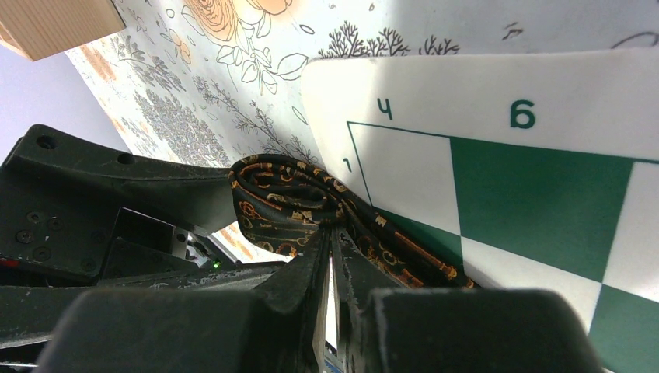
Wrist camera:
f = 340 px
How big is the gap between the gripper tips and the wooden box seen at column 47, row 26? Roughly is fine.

About 0.19 m.

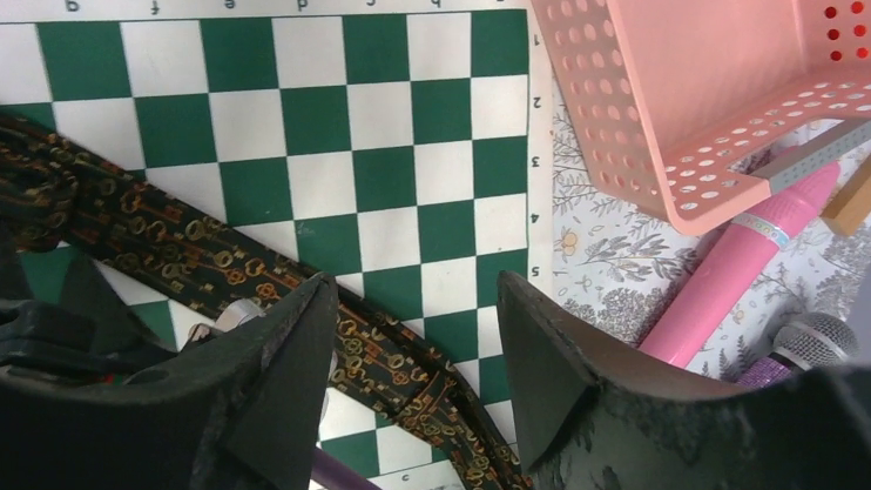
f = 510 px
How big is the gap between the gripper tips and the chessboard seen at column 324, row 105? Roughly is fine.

About 0.17 m.

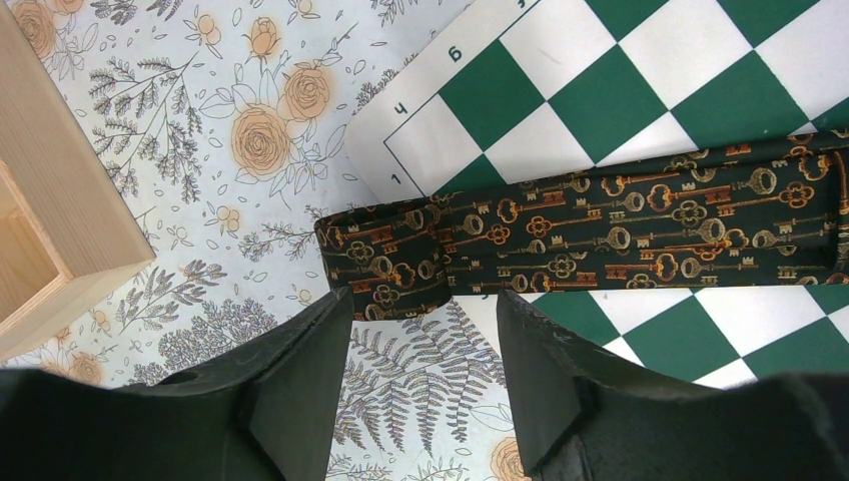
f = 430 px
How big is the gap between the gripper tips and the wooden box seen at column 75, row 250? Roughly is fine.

About 0.22 m.

